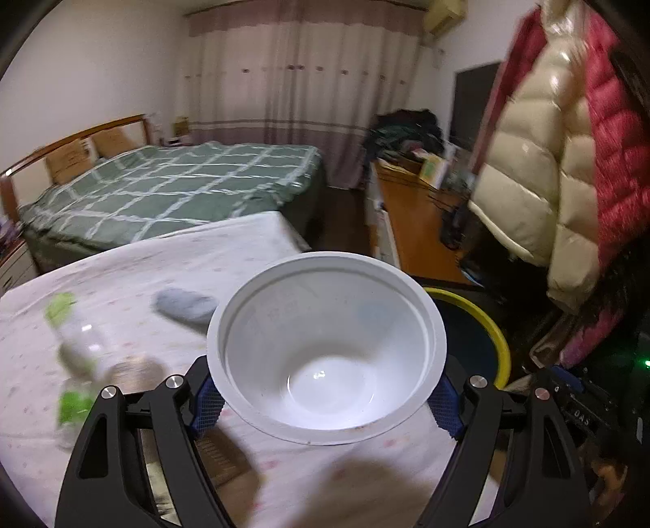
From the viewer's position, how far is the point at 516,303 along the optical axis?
0.45 metres

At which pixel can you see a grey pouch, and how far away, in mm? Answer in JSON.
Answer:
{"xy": [185, 305], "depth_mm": 250}

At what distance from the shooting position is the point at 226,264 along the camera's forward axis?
1.120 ft

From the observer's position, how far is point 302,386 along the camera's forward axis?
0.12 m

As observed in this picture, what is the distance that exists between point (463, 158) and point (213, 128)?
2812 mm

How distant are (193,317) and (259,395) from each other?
0.18m

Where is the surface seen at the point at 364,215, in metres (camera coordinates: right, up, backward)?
(0.409, 0.509, -2.409)

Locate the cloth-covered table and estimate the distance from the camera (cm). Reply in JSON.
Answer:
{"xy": [163, 268], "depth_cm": 31.4}

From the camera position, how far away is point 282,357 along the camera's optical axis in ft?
0.39

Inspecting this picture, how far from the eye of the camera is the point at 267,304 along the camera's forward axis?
4.77 inches

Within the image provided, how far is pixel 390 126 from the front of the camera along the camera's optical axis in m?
1.95

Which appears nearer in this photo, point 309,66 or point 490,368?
point 490,368

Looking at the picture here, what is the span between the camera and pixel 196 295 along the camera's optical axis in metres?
0.26

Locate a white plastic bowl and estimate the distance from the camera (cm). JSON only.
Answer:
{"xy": [325, 349], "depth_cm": 12.7}

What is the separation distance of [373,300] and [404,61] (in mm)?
3146

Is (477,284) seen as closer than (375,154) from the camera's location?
Yes

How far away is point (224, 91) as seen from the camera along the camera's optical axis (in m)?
2.34

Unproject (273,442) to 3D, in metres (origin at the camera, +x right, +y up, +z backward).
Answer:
(-0.040, -0.143, -0.166)

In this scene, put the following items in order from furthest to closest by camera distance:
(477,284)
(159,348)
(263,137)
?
(263,137) > (477,284) > (159,348)

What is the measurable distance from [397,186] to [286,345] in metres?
1.42

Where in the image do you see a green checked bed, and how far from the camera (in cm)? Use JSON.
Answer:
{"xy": [171, 183], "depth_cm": 115.0}
